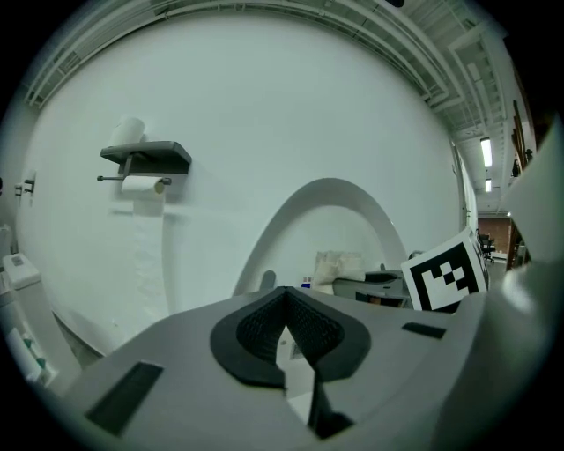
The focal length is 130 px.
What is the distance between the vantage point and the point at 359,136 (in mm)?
420

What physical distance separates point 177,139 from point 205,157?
0.117 m

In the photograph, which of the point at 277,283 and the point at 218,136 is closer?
the point at 277,283

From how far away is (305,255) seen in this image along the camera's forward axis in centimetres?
21.4

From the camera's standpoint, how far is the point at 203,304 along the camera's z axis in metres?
0.315

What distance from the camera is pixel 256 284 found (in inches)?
6.93

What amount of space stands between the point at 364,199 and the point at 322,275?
0.594ft

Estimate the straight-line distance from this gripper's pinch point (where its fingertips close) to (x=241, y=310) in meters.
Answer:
0.053

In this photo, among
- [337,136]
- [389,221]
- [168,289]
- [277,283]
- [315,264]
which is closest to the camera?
[277,283]

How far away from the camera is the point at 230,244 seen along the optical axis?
0.330 metres

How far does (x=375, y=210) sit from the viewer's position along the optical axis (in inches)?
9.97

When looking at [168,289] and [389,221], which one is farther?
[168,289]

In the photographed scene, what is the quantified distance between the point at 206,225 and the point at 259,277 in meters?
0.224

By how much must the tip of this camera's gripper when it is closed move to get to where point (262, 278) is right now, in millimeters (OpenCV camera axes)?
(-36, 21, 63)

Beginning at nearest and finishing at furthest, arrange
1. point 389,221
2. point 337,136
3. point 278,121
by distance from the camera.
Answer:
point 389,221
point 278,121
point 337,136

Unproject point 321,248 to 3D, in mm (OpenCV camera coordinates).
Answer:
(67, 43, 226)

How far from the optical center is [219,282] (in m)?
0.325

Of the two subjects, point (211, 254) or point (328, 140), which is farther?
point (328, 140)

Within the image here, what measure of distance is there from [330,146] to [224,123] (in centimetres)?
33.7

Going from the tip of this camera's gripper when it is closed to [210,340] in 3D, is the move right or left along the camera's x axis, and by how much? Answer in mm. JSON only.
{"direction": "left", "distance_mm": 39}

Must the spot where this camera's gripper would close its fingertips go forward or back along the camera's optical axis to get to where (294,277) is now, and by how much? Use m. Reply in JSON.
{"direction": "forward", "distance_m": 0.090}

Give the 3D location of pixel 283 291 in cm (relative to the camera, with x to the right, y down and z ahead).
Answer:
(0.0, 5.4, 10.0)

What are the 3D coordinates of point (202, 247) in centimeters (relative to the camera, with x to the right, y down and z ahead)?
(-20.9, 5.9, 31.4)

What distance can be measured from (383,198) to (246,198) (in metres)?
0.508

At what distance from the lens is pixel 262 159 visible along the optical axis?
344mm

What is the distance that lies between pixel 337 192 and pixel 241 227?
244 mm

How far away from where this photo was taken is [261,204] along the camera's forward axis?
0.346 metres
